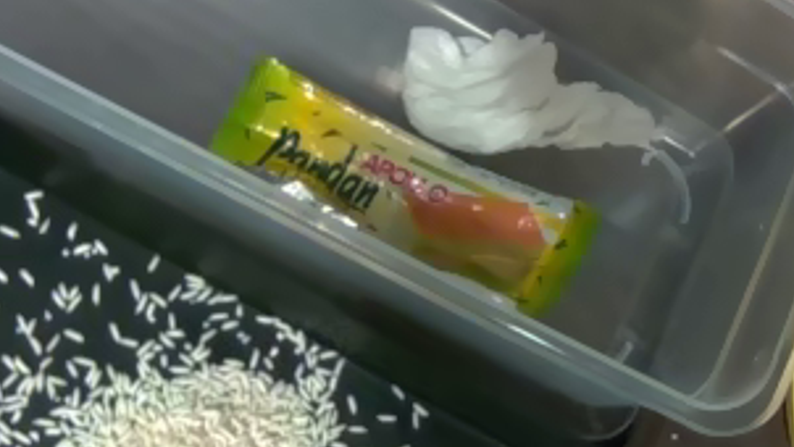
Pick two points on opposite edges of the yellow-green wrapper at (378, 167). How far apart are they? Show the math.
Real span: about 13.3 cm
Edge pixels: (239, 96), (574, 267)
Span in pixels = sqrt((574 - 239)^2 + (267 - 96)^2) = 376 px
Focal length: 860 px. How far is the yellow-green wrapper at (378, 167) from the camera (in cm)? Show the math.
Distance = focal length * real span / span in pixels = 860 * 13.3 / 376 = 30.4 cm
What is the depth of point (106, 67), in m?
0.31
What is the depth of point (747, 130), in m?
0.32
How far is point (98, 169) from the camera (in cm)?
28.2
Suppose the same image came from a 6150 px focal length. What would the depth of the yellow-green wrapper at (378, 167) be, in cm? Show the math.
Distance = focal length * real span / span in pixels = 6150 * 13.3 / 376 = 217.5 cm
